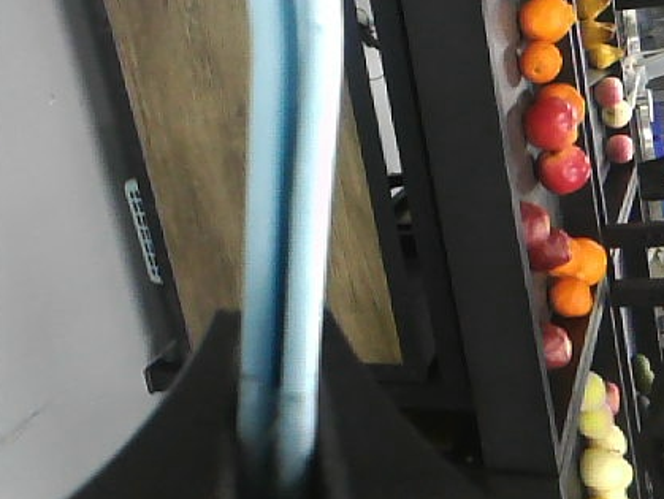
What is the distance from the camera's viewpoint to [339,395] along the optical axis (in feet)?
0.30

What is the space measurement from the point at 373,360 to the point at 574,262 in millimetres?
435

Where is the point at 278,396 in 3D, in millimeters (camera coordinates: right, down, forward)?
(-7, 19, 102)

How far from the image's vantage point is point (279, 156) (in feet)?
0.28

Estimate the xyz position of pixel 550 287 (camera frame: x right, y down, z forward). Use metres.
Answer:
(0.386, 0.065, 1.442)

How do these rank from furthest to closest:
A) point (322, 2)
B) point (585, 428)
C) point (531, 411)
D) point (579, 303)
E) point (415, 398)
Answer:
point (585, 428) → point (579, 303) → point (415, 398) → point (531, 411) → point (322, 2)

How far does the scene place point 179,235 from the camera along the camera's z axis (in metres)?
1.36

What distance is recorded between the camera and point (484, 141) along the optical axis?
1.01m

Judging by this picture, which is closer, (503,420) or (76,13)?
(503,420)

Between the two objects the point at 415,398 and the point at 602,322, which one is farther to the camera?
the point at 602,322

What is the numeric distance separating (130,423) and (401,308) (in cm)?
57.4

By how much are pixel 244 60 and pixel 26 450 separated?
69.4cm

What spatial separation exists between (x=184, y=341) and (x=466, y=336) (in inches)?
21.73

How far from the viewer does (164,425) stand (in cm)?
8.4

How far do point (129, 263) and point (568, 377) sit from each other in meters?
0.79

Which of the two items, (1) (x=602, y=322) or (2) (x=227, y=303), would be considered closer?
(2) (x=227, y=303)

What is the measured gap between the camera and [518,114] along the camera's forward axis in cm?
139.2

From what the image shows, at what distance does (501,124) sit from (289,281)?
93.5 cm

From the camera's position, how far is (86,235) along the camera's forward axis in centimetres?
136.4

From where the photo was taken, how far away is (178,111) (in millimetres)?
1273

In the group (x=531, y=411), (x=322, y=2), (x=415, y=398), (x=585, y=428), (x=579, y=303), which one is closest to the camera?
(x=322, y=2)

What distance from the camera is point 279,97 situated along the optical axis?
0.09m

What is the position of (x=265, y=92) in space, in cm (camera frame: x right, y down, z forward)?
(-0.7, -1.7, 8.6)
